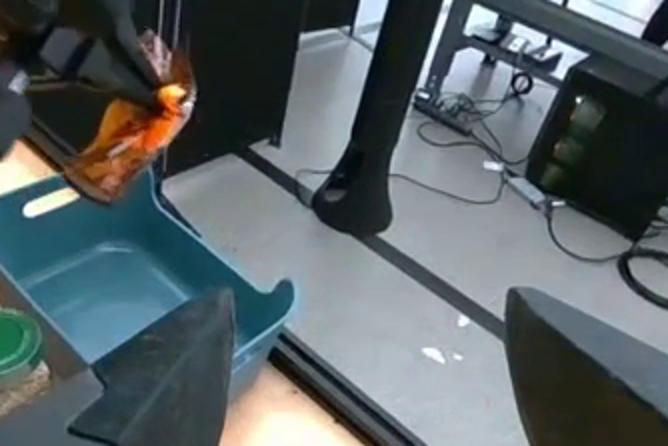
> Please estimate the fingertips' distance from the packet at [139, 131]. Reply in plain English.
Straight-line range from the fingertips to the packet at [139, 131]: 30.6 cm.
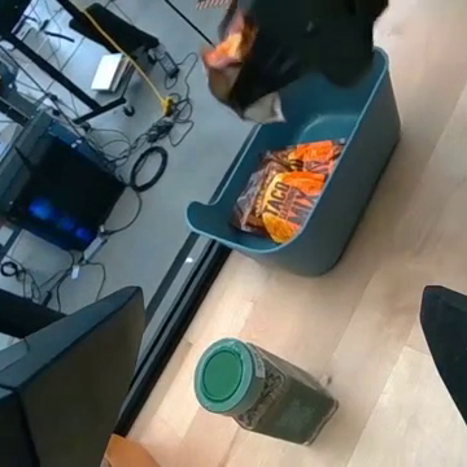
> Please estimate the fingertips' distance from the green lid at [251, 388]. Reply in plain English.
Straight-line range from the fingertips to the green lid at [251, 388]: 14.9 cm.
